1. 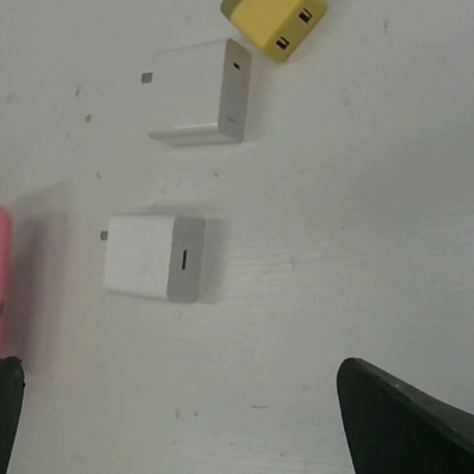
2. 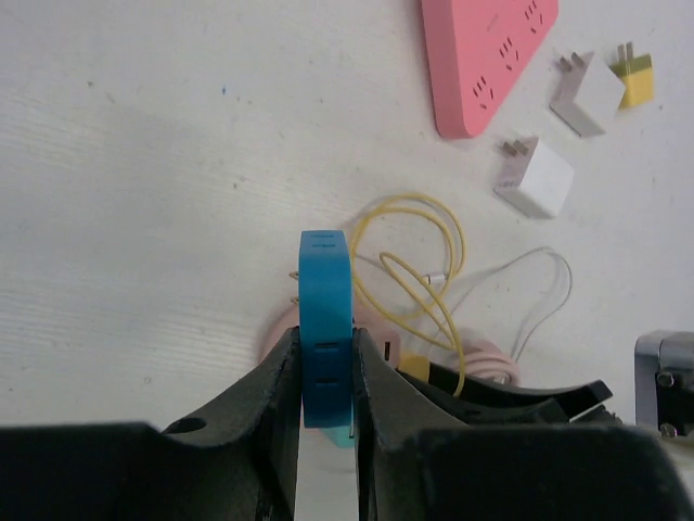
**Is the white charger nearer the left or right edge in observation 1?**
left

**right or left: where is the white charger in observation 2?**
right

